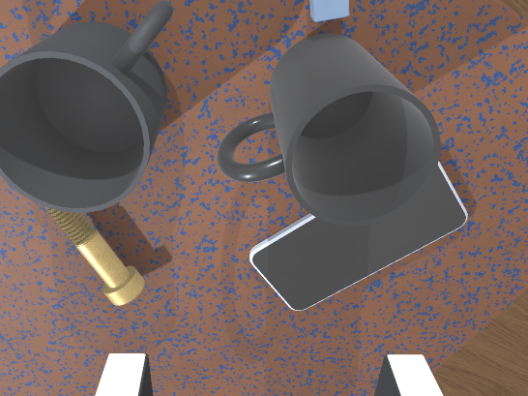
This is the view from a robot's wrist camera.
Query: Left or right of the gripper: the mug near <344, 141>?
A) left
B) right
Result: B
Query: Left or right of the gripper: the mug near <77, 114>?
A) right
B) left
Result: B
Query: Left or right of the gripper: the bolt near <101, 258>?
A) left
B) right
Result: A
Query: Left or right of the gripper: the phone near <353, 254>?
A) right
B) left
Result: A
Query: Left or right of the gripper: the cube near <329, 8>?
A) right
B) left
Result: A
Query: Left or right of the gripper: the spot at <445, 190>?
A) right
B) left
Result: A
